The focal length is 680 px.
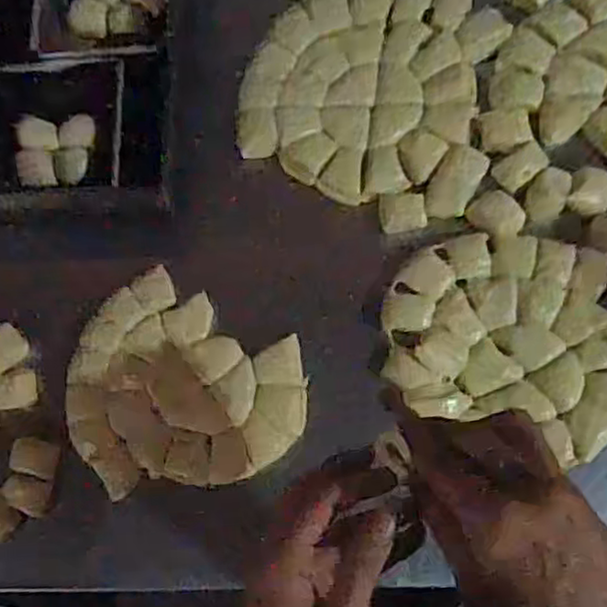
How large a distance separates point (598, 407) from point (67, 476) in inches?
16.16

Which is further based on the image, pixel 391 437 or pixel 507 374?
pixel 507 374

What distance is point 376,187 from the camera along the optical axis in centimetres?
58.1

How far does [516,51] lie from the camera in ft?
1.976

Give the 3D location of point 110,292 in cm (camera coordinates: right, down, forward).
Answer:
(-15.8, -0.6, 55.9)

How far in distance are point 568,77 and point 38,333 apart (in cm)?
46.1

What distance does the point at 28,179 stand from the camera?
585mm

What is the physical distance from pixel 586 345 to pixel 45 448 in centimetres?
42.4

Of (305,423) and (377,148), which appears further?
(377,148)

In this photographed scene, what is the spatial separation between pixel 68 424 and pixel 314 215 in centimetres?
25.8

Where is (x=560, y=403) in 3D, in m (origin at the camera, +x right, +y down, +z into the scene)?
(0.189, 0.078, 0.519)

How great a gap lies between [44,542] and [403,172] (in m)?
0.412

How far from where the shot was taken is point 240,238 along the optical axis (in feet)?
1.894

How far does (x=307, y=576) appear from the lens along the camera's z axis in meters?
0.320

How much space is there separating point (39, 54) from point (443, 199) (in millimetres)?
345

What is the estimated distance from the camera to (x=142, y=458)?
1.706ft

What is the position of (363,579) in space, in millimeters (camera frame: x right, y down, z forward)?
(29, 133, 314)

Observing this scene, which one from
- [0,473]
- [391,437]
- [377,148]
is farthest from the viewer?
[377,148]

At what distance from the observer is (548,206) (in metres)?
0.567

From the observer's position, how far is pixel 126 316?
21.72 inches

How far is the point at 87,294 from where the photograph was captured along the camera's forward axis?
1.827ft

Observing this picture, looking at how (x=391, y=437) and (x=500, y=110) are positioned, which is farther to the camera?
(x=500, y=110)

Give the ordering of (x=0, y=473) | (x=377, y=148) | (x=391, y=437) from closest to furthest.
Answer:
(x=391, y=437) < (x=0, y=473) < (x=377, y=148)
